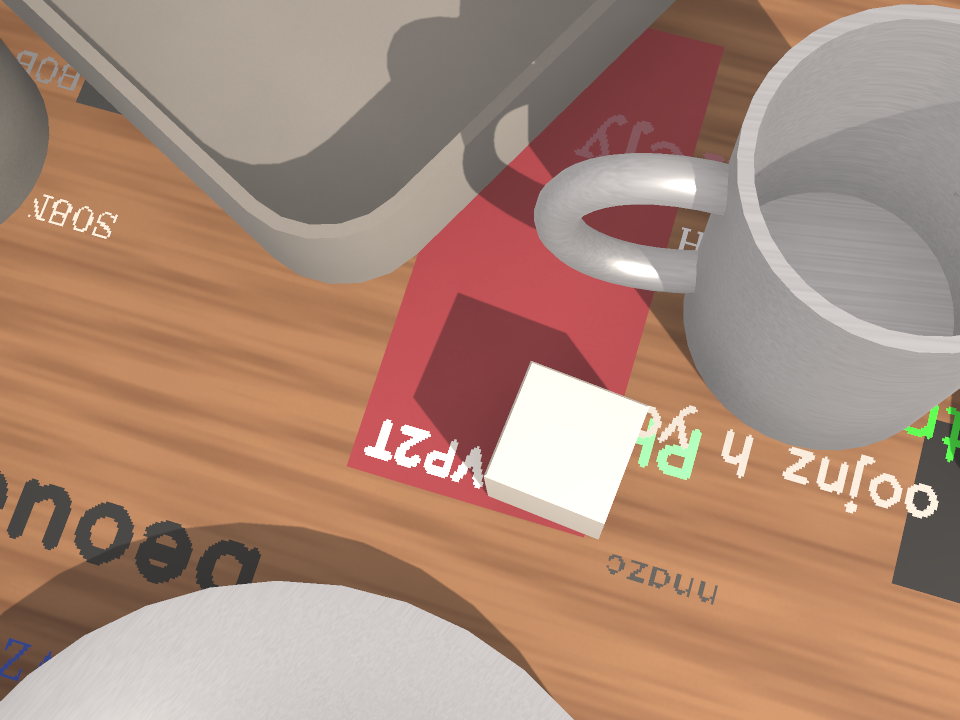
Input: Distance of the mug seen at x=831, y=218 from the lens?
Output: It's about 0.313 m away.
Input: Distance of the point at x=171, y=158 from the lens?
Output: It's about 0.325 m away.
Input: Distance of the point at x=634, y=113 from the lens?
Output: It's about 0.327 m away.
Input: Distance of the block seen at x=564, y=449 from the lens?
Output: It's about 0.277 m away.
Input: Distance of the point at x=780, y=437 from the lens?
Output: It's about 0.301 m away.
Input: Distance of the point at x=377, y=694 from the lens?
Output: It's about 0.282 m away.
Input: Depth reading at the point at x=630, y=156?
Output: Estimated at 0.244 m.
Input: What depth does the camera see the point at x=502, y=76 at?
Output: Roughly 0.328 m from the viewpoint.
